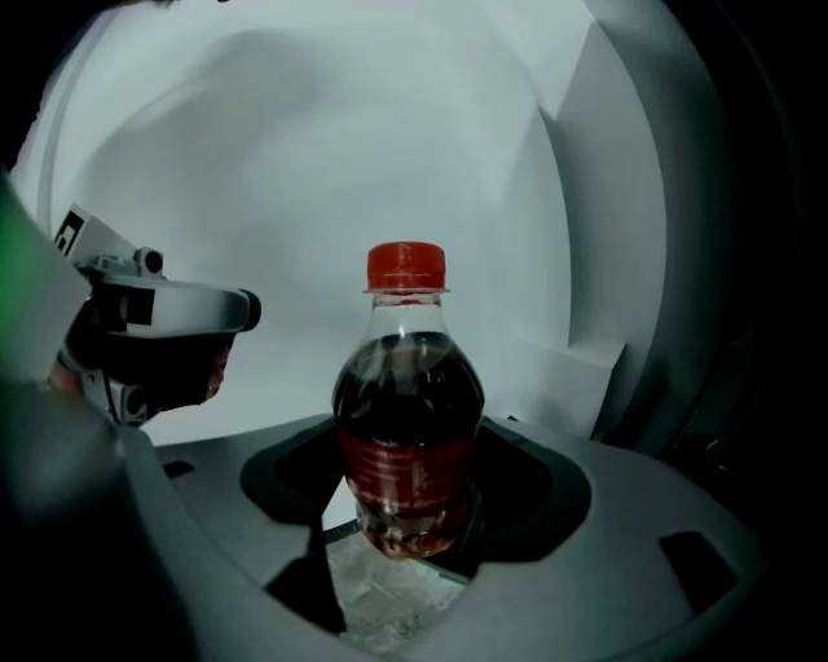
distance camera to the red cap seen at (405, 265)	6 centimetres
